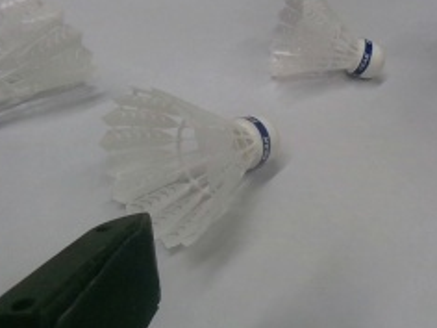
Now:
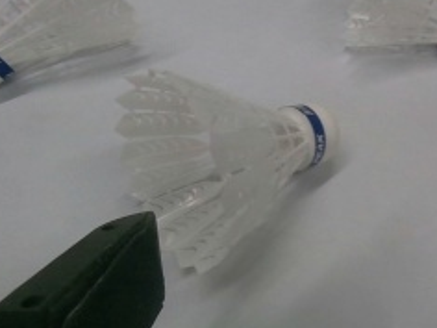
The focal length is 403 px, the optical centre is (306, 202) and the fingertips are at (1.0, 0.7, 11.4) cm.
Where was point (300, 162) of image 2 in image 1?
[252, 160]
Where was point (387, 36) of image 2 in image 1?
[305, 65]
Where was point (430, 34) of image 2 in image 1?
[338, 62]
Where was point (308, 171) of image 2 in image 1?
[257, 169]
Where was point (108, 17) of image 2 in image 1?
[70, 61]
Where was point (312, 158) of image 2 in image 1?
[261, 156]
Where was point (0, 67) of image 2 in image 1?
out of view
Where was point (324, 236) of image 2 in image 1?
[279, 215]
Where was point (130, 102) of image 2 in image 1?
[113, 120]
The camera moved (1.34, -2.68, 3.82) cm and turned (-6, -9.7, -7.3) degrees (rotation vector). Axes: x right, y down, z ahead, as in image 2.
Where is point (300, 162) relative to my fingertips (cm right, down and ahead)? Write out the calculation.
Match in image 1: (252, 160)
Lens distortion: small
Corrected for the turn = (252, 160) rotated by (6, 9.7, 7.3) degrees = (329, 115)
Disparity in y = 115 - 162 = -47 px
Pixels from centre = 115 - 202 = -87 px
Depth = (focal length × move down - pixels from centre × move ahead) / disparity = (403 × (-2.68) - (-87) × 3.82) / (-47) = (-1080.04 - (-332.34)) / (-47) = -747.7 / (-47) = 15.9 cm
Right of the camera = (x - centre x) × depth / focal length = (300 - 306) × 15.9 / 403 = -0.2 cm
Down from the camera = (y - centre y) × depth / focal length = (162 - 202) × 15.9 / 403 = -1.6 cm
From the fingertips = (right, down, depth) - fingertips = (-0.2, -1.6, 15.9) - (1.0, 0.7, 11.4) = (-1.2, -2.3, 4.5) cm
Would the fingertips close on that exact spot? no
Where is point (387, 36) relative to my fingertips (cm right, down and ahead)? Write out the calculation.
Match in image 1: (305, 65)
Lens distortion: small
Corrected for the turn = (305, 65) rotated by (6, 9.7, 7.3) degrees = (397, 19)
Disparity in y = 19 - 36 = -17 px
Pixels from centre = 19 - 202 = -183 px
Depth = (focal length × move down - pixels from centre × move ahead) / disparity = (403 × (-2.68) - (-183) × 3.82) / (-17) = (-1080.04 - (-699.06)) / (-17) = -380.98 / (-17) = 22.4 cm
Right of the camera = (x - centre x) × depth / focal length = (387 - 306) × 22.4 / 403 = 4.5 cm
Down from the camera = (y - centre y) × depth / focal length = (36 - 202) × 22.4 / 403 = -9.2 cm
From the fingertips = (right, down, depth) - fingertips = (4.5, -9.2, 22.4) - (1.0, 0.7, 11.4) = (3.5, -9.9, 11.0) cm
Would the fingertips close on that exact spot? no
